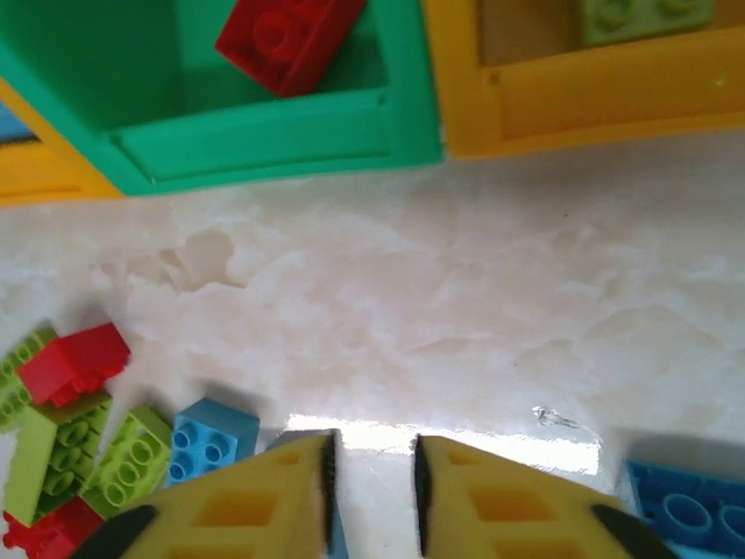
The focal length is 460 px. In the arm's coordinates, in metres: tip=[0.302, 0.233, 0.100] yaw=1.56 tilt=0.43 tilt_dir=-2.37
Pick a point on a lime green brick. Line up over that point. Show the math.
Lime green brick: at (58, 439)
Where the gripper would land: (445, 340)
Error right in the image ≈ -0.178 m
Error up in the image ≈ -0.057 m
Image right, in the arm's axes = (cos(yaw), sin(yaw)) = (cos(1.56), sin(1.56)) = (0.011, 1.000)
Image up, in the arm's axes = (-sin(yaw), cos(yaw)) = (-1.000, 0.011)
Move = error right * image right + error up * image up = -0.178 * (0.011, 1.000) + (-0.057) * (-1.000, 0.011) = (0.055, -0.179) m
Target = tip + move = (0.302, 0.233) + (0.055, -0.179) = (0.357, 0.054) m
Length of the move = sqrt(0.055^2 + (-0.179)^2) = 0.187 m
Already lined up (within 0.02 m)? 0.187 >= 0.02, so no
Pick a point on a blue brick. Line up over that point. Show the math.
Blue brick: at (215, 436)
Where the gripper would land: (445, 340)
Error right in the image ≈ -0.095 m
Error up in the image ≈ -0.046 m
Image right, in the arm's axes = (cos(yaw), sin(yaw)) = (cos(1.56), sin(1.56)) = (0.011, 1.000)
Image up, in the arm's axes = (-sin(yaw), cos(yaw)) = (-1.000, 0.011)
Move = error right * image right + error up * image up = -0.095 * (0.011, 1.000) + (-0.046) * (-1.000, 0.011) = (0.045, -0.096) m
Target = tip + move = (0.302, 0.233) + (0.045, -0.096) = (0.347, 0.137) m
Length of the move = sqrt(0.045^2 + (-0.096)^2) = 0.106 m
Already lined up (within 0.02 m)? 0.106 >= 0.02, so no
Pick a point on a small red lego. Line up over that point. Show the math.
Small red lego: at (76, 363)
Where the gripper would land: (445, 340)
Error right in the image ≈ -0.157 m
Error up in the image ≈ -0.016 m
Image right, in the arm's axes = (cos(yaw), sin(yaw)) = (cos(1.56), sin(1.56)) = (0.011, 1.000)
Image up, in the arm's axes = (-sin(yaw), cos(yaw)) = (-1.000, 0.011)
Move = error right * image right + error up * image up = -0.157 * (0.011, 1.000) + (-0.016) * (-1.000, 0.011) = (0.014, -0.157) m
Target = tip + move = (0.302, 0.233) + (0.014, -0.157) = (0.316, 0.076) m
Length of the move = sqrt(0.014^2 + (-0.157)^2) = 0.158 m
Already lined up (within 0.02 m)? 0.158 >= 0.02, so no
